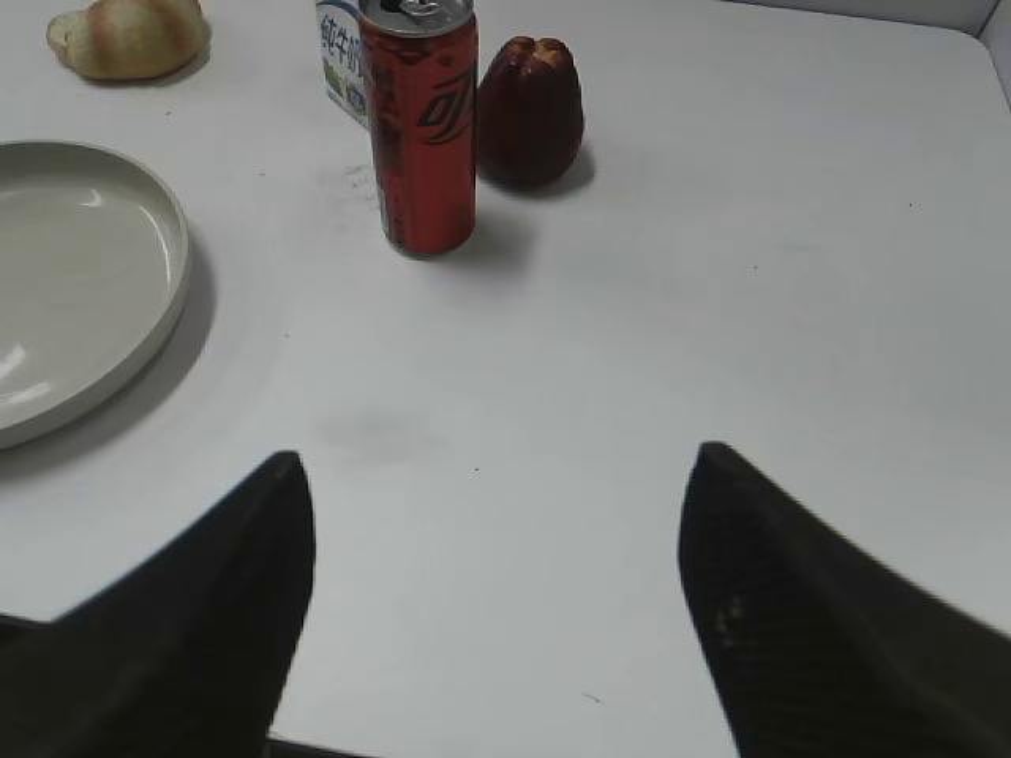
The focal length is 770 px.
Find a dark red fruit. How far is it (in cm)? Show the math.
Pixel: (529, 109)
Edges: (530, 37), (530, 190)
Apparent size = 190 − 37 = 153 px
True size ≈ 8.6 cm
Distance = focal length × true size ÷ apparent size = 770 × 8.6 ÷ 153 = 43.3 cm
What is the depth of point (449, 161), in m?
0.395
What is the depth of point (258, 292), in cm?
42.9
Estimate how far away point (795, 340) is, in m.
0.415
